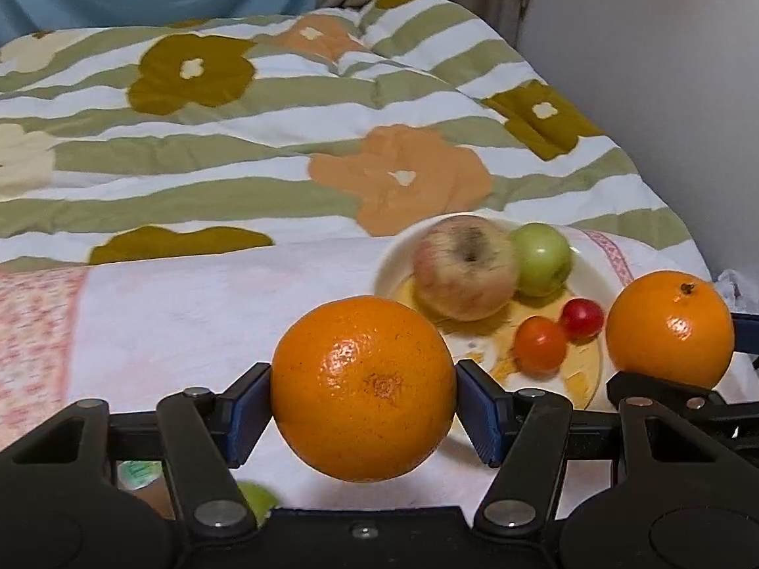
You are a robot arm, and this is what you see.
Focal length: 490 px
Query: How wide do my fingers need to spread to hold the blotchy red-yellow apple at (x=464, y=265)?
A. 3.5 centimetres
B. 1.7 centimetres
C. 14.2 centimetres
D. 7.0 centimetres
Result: D
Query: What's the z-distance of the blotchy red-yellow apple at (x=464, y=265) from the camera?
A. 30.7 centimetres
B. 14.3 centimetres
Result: A
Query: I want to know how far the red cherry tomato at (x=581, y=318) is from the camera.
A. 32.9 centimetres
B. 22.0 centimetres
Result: A
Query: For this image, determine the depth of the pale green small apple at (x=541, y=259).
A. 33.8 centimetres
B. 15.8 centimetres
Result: A
